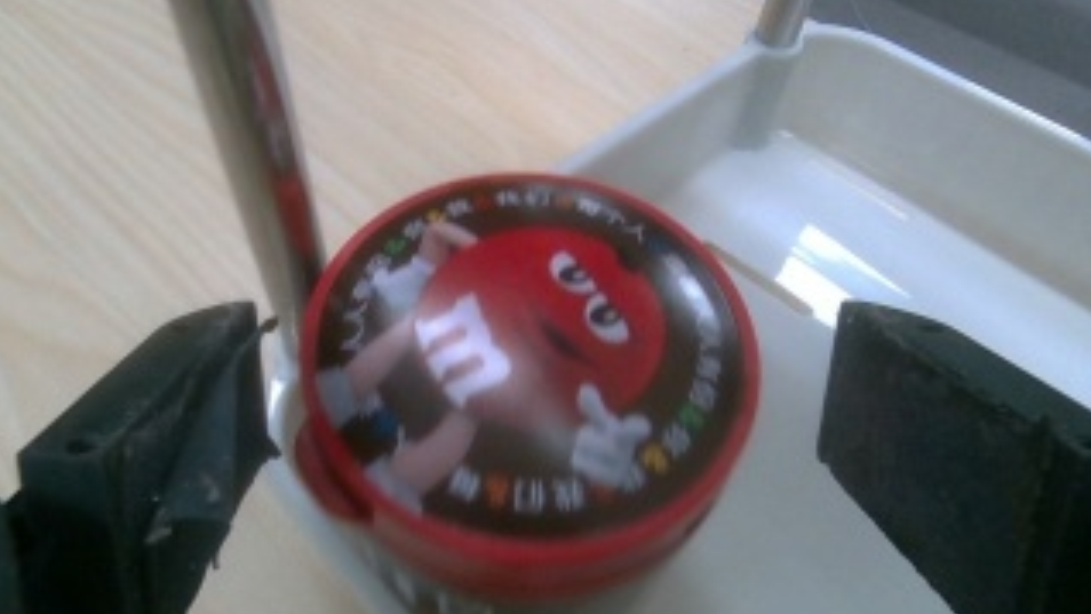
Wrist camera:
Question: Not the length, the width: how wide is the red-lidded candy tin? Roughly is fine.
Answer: About 6cm across.

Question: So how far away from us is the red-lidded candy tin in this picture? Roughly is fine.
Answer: The depth is 10cm.

